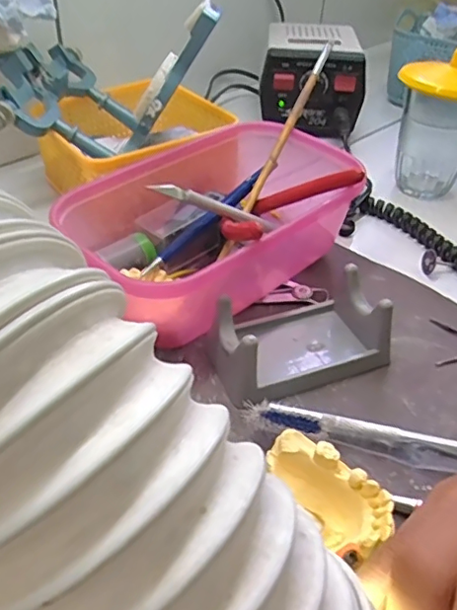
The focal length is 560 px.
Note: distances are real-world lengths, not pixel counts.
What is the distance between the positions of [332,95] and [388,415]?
1.185 ft

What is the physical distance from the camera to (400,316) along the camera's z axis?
357mm

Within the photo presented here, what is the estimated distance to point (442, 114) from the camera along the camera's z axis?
43.5 cm

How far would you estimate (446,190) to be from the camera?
1.635 feet

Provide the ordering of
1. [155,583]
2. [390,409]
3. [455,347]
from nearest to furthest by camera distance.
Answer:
[155,583], [390,409], [455,347]

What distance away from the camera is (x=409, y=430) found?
0.922 ft

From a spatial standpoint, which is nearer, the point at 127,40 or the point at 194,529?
the point at 194,529

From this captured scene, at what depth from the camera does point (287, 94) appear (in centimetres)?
55.1

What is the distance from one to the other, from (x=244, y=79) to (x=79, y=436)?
25.20 inches

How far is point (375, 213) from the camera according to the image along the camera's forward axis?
45.6cm

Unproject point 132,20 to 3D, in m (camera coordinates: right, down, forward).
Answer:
(-0.113, -0.336, 0.656)

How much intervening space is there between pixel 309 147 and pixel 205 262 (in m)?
0.112

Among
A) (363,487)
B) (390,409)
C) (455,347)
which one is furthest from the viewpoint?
(455,347)

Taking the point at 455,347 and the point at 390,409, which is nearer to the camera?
the point at 390,409

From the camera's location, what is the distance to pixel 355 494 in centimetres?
22.4

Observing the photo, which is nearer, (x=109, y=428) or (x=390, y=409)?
(x=109, y=428)

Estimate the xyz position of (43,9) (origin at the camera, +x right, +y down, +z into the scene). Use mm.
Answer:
(-135, -217, 409)

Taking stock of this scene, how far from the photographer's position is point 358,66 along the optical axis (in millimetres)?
529

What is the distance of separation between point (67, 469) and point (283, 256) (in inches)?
11.86

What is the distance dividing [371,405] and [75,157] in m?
0.261

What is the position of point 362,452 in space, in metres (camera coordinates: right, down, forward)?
(0.066, 0.073, 0.278)

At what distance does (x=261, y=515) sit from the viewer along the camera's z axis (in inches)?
4.15
